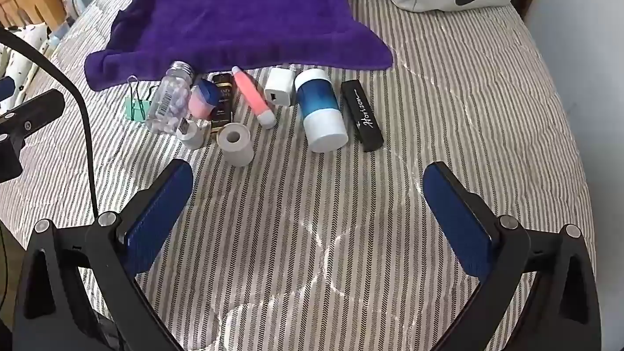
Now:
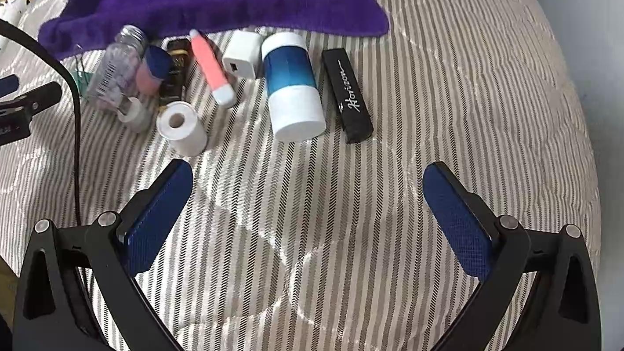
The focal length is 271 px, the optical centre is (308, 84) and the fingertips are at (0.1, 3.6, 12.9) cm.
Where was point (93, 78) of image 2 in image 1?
[152, 104]
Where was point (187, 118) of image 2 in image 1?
[242, 135]
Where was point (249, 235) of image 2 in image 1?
[291, 224]
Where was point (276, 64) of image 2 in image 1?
[308, 93]
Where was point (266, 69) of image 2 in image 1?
[299, 98]
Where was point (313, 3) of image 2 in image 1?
[330, 44]
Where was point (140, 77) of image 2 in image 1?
[192, 104]
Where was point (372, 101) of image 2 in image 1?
[382, 119]
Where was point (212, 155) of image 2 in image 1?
[259, 164]
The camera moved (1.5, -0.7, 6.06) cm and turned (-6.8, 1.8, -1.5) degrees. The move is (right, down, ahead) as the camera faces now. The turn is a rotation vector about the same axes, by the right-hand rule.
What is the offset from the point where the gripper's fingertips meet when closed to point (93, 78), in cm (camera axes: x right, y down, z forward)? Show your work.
Same point in image 1: (152, 104)
Lens distortion: too large to triangulate
Estimated depth ~ 17.7 cm
Right of the camera ~ -18.3 cm
Down from the camera ~ -0.5 cm
Offset = (right, down, depth) - fingertips = (-18.3, -0.5, 17.7) - (0.1, 3.6, 12.9) = (-18.4, -4.1, 4.8) cm
If I closed now, would that point be between the fingertips? no
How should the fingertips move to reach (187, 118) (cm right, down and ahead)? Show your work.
Same point in image 1: (242, 135)
Lens distortion: too large to triangulate
Estimated depth ~ 16.4 cm
Right of the camera ~ -7.9 cm
Down from the camera ~ 2.3 cm
Offset = (right, down, depth) - fingertips = (-7.9, 2.3, 16.4) - (0.1, 3.6, 12.9) = (-8.0, -1.3, 3.5) cm
If I closed now, would that point be between the fingertips? no
